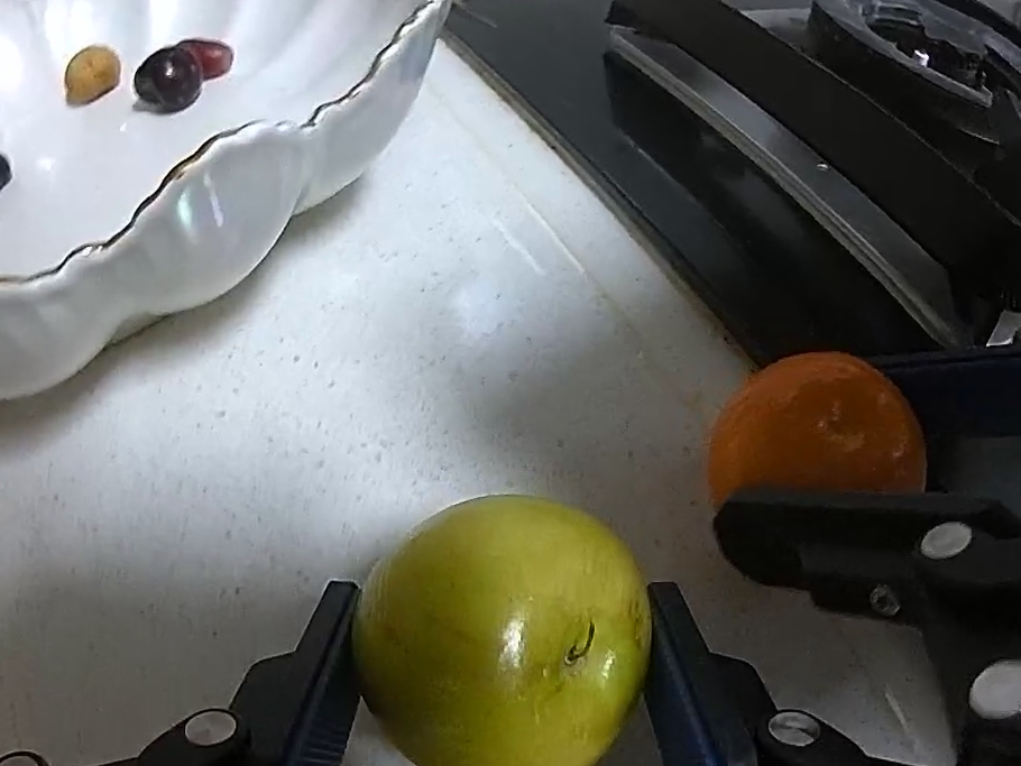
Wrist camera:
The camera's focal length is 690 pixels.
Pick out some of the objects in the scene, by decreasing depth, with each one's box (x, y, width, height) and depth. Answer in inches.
1. dark blueberry: [180, 38, 53, 44], 9.5 in
2. yellow raisin: [64, 45, 56, 60], 9.3 in
3. dark blueberry: [134, 45, 69, 68], 8.8 in

